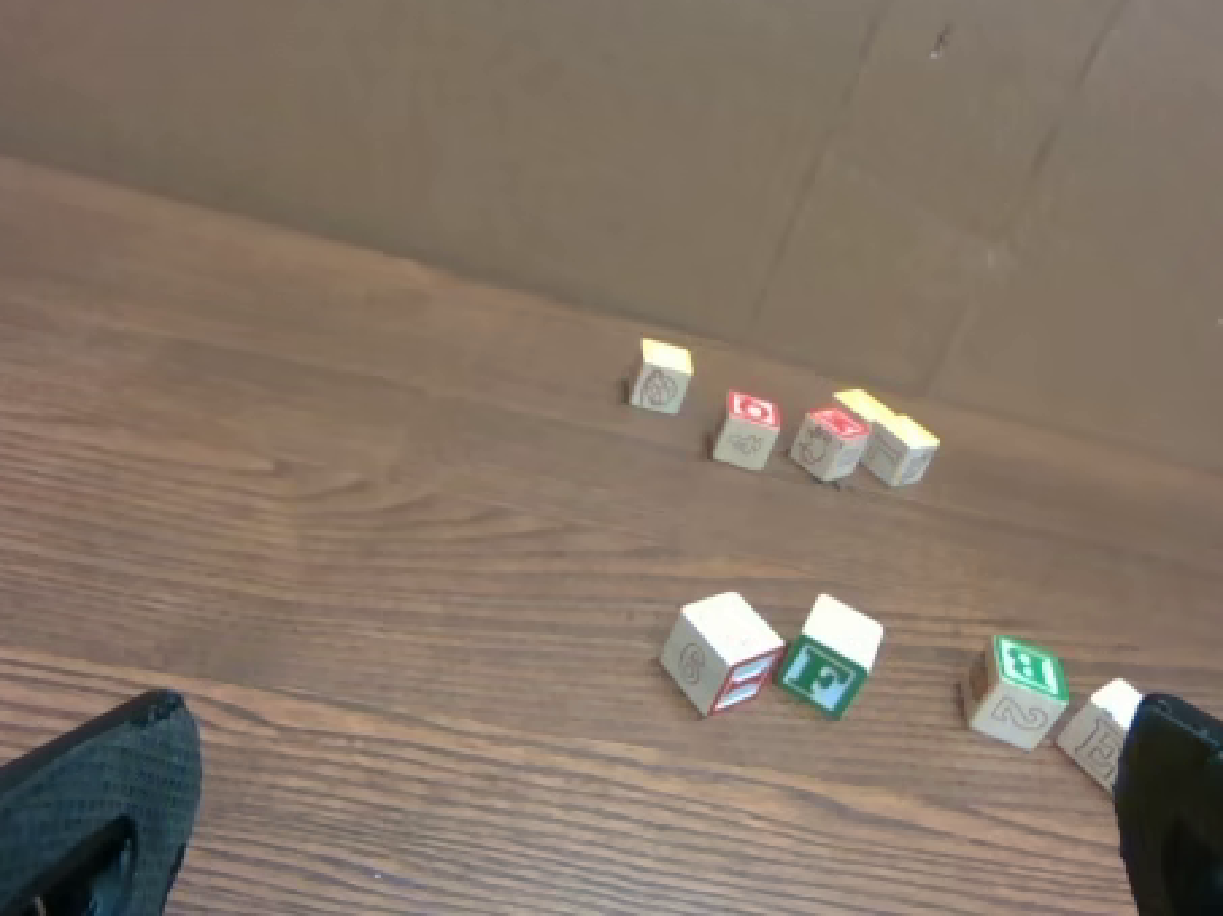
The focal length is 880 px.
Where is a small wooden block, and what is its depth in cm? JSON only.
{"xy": [832, 660], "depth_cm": 33.7}
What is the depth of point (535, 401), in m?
0.485
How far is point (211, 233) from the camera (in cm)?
53.9
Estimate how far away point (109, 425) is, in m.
0.365
